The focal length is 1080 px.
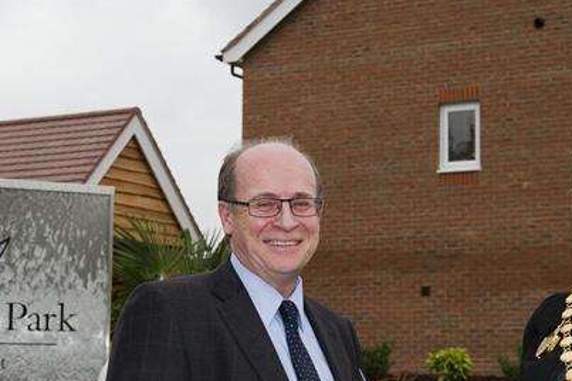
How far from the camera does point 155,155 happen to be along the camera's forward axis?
72.3ft

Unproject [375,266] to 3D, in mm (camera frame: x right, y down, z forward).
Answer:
(1589, 1349, 19113)

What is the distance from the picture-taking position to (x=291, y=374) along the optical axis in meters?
2.66

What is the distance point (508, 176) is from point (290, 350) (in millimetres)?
15852

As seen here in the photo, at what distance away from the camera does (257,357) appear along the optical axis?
8.39 feet

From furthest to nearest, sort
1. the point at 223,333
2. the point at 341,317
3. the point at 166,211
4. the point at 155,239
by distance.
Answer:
the point at 166,211
the point at 155,239
the point at 341,317
the point at 223,333

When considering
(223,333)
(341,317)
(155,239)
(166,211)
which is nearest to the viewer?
(223,333)

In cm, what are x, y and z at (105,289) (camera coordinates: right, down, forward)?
(-110, 61, 680)

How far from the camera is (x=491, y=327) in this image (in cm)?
1781

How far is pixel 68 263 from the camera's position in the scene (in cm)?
674

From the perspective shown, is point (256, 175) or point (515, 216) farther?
point (515, 216)

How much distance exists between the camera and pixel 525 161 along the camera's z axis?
1800 centimetres

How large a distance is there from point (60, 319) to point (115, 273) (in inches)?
73.4

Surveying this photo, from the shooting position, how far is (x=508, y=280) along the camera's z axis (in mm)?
17775

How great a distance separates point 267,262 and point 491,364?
50.9ft

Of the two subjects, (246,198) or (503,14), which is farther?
(503,14)

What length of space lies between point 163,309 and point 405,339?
16.3 meters

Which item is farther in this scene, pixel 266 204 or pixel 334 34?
pixel 334 34

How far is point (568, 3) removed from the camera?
1793 cm

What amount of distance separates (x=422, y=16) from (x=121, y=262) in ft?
39.2

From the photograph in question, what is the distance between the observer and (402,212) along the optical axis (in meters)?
19.0

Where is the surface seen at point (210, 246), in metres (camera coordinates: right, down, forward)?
(-0.62, 0.48, 9.17)

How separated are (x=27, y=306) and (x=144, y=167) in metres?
15.4
